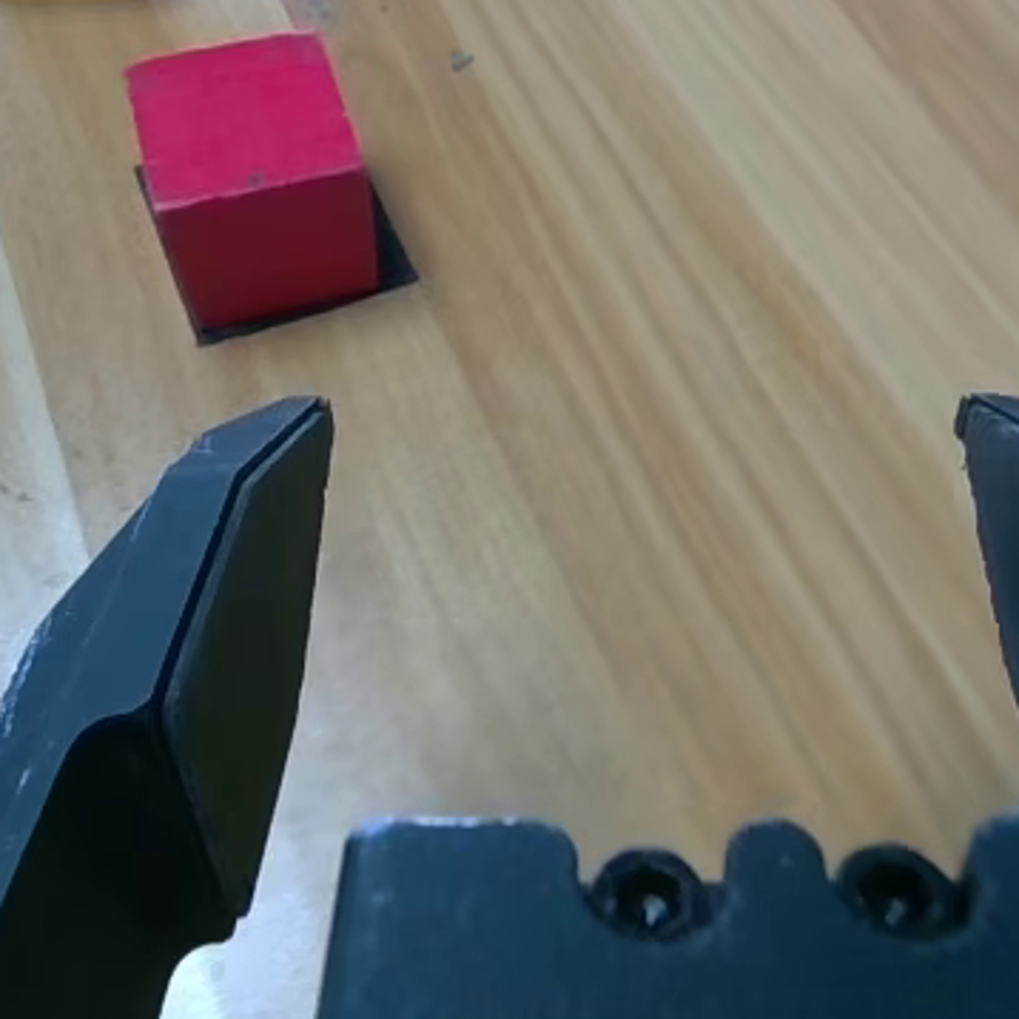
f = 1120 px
Can you estimate how wide the red block actually is (m)?
=> Somewhere near 0.040 m.
